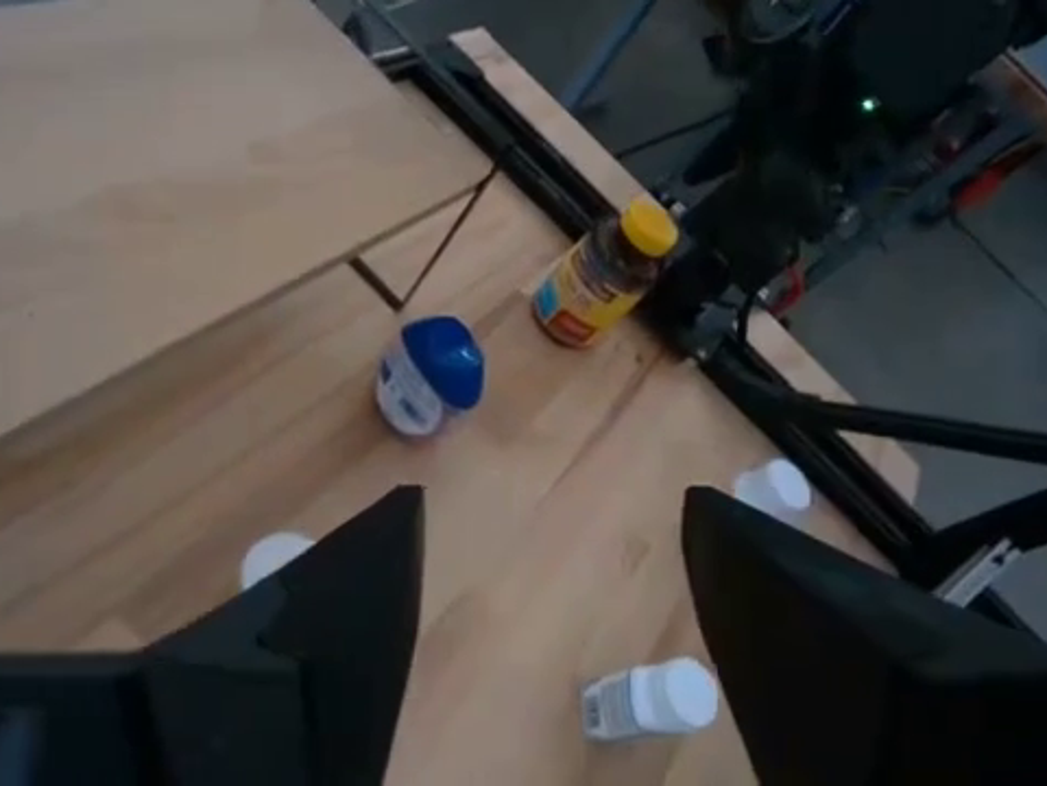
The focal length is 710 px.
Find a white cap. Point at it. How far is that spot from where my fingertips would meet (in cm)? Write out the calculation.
Where the fingertips would meet: at (561, 523), depth ≈ 11.0 cm
White cap: at (775, 490), depth ≈ 54.3 cm
Ahead = object depth − fingertip depth = 54.3 − 11.0 = 43.3 cm
Right of the fingertips ≈ 20.5 cm
Down from the fingertips ≈ 5.1 cm
Total distance = √(ahead² + right² + down²) = √(43.3² + 20.5² + 5.1²) = 48.2 cm
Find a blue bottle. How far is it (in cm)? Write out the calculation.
Location: (430, 383)
Edge pixels: (400, 334), (455, 415)
Size in pixels = √((455 − 400)² + (415 − 334)²) = 98 px
True size ≈ 6.4 cm
Distance = focal length × true size ÷ size in pixels = 710 × 6.4 ÷ 98 = 46.4 cm
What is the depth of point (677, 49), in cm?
341.4
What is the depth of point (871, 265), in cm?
335.3
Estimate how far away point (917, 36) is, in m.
0.38
